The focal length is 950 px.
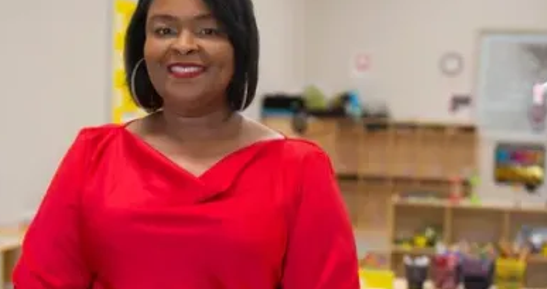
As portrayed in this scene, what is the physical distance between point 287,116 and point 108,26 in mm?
3014

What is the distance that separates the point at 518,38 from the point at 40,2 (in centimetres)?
559

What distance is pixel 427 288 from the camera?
148 inches

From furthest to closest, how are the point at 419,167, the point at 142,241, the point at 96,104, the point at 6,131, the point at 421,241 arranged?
the point at 419,167 → the point at 421,241 → the point at 96,104 → the point at 6,131 → the point at 142,241

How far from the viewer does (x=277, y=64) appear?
885 centimetres

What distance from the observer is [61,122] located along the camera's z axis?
5.22 metres

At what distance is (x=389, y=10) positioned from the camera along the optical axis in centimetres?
949

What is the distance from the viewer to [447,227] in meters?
6.79

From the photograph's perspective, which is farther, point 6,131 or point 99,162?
point 6,131

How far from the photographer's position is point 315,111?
892 cm

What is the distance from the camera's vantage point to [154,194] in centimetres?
144

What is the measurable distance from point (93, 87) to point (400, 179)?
420cm

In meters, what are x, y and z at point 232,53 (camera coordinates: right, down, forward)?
(-0.06, -0.14, 1.48)

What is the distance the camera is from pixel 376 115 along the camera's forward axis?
9126 millimetres

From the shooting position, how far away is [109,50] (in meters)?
5.66

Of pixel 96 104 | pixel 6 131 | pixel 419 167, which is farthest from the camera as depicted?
pixel 419 167

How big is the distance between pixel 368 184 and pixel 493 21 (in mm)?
1968

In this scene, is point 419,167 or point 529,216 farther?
point 419,167

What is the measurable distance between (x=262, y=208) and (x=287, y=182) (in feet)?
0.22

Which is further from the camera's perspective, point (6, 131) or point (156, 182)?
point (6, 131)

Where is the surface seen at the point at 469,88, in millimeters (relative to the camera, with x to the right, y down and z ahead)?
(1888, -534, 9336)

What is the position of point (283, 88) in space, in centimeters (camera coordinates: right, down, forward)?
(9, -53, 906)

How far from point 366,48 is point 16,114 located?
5.32 m
